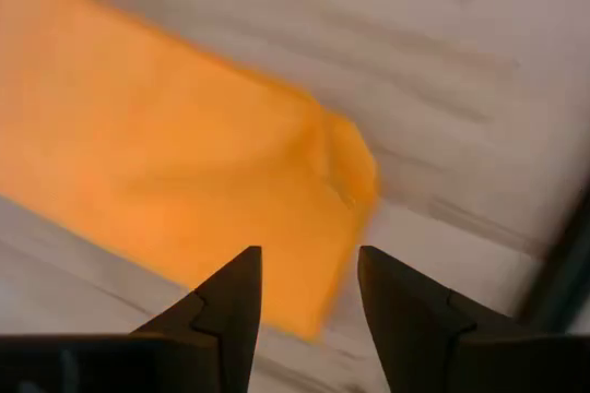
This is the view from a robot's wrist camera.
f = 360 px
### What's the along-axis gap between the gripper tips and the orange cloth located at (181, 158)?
12.9 centimeters

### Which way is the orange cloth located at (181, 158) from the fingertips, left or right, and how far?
left 7.7 centimeters

